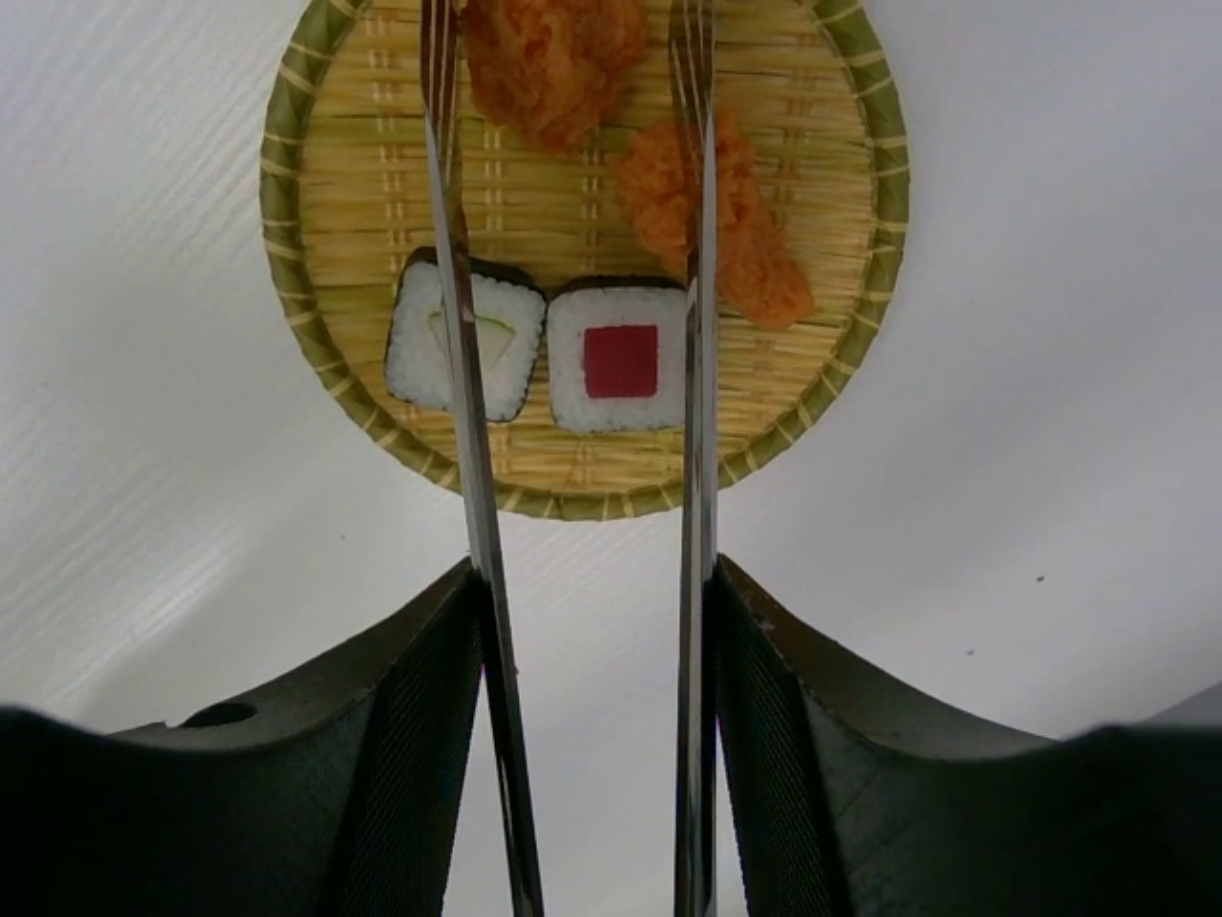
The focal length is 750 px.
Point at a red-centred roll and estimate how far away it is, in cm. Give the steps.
Location: (617, 360)
Edges: (615, 277), (615, 430)
Apparent span = 430 - 277 = 153 px
Real span ≈ 4.4 cm
Depth = focal length * real span / apparent span = 750 * 4.4 / 153 = 21.6 cm
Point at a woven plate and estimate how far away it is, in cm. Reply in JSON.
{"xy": [283, 191], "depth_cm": 19.6}
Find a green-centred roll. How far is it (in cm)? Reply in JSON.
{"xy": [501, 344], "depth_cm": 20.9}
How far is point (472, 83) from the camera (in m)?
0.179
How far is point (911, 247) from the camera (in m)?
0.233
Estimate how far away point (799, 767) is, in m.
0.078
